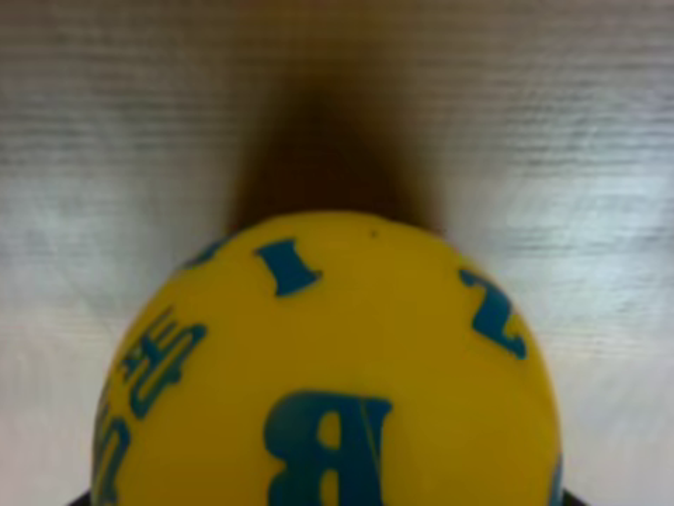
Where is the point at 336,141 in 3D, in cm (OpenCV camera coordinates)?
(0.0, -1.7, 7.1)

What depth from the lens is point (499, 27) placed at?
6.1 centimetres

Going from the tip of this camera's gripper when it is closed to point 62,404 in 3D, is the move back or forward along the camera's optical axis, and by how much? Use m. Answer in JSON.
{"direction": "forward", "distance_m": 0.025}

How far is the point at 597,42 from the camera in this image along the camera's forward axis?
0.202 feet

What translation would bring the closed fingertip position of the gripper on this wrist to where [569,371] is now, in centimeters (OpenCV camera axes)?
(5.8, -0.6, 1.4)

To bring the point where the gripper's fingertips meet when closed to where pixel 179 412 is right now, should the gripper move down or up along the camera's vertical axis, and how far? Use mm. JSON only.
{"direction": "up", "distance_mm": 16}

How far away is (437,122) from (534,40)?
16mm

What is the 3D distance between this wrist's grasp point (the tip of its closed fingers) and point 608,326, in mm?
64

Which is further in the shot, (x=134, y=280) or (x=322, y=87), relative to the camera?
(x=134, y=280)

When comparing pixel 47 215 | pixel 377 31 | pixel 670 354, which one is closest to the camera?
pixel 377 31

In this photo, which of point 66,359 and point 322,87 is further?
point 66,359

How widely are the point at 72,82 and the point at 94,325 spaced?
0.182ft

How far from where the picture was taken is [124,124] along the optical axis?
7.0cm

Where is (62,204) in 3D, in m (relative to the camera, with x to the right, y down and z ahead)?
(-0.049, -0.009, 0.079)

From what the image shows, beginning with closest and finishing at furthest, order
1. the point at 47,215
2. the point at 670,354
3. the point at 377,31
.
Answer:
the point at 377,31 → the point at 47,215 → the point at 670,354

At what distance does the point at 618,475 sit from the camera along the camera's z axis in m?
0.144

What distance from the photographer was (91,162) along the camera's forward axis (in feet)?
0.243

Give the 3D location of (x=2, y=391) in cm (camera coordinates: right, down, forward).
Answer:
(-8.8, 3.7, 11.7)

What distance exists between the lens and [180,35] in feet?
0.201

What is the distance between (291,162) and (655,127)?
56 mm

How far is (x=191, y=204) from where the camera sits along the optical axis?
0.079 meters

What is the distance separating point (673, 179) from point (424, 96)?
45 millimetres

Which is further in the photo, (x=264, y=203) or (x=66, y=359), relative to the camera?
(x=66, y=359)

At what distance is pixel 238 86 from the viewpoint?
66 millimetres

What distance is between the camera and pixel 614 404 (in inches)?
4.64
